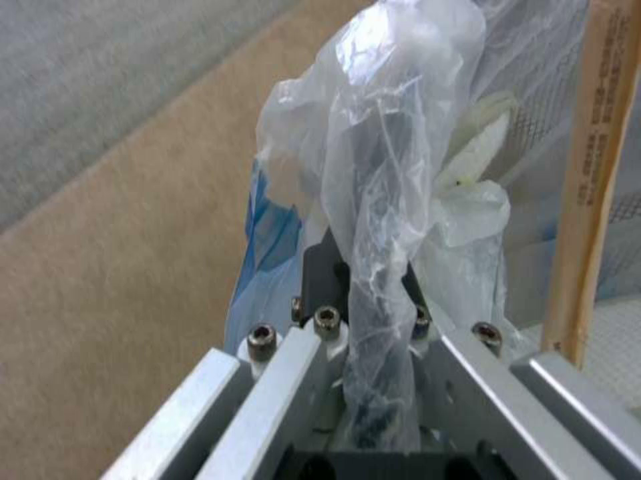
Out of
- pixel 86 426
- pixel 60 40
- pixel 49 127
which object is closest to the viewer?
pixel 86 426

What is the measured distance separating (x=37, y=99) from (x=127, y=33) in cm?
21.2

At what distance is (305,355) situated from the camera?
0.272ft

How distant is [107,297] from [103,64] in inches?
15.48

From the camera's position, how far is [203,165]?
0.563 meters

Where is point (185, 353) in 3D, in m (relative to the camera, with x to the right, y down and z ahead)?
(-0.176, 0.109, 0.422)

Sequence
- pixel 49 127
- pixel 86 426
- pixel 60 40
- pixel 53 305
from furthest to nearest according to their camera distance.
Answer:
pixel 60 40
pixel 49 127
pixel 53 305
pixel 86 426

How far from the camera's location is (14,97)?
0.541m

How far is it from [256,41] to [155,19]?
224 mm

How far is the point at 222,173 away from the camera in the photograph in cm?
56.4

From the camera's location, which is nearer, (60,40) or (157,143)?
(157,143)

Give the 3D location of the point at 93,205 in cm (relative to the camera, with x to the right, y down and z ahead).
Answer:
(-33.9, -4.2, 48.2)

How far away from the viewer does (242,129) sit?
2.053 ft

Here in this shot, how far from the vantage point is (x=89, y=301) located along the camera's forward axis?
0.420 metres

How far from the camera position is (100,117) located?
562 mm

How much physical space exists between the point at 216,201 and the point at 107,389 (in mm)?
251

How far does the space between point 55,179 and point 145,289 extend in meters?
0.206

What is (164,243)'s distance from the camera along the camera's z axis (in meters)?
0.482

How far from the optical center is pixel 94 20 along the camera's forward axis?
2.215ft

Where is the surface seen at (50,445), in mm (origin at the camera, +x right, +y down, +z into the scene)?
(-290, 164, 345)

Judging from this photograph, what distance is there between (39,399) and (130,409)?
0.094 meters

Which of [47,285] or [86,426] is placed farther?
[47,285]

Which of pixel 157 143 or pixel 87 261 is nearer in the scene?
pixel 87 261
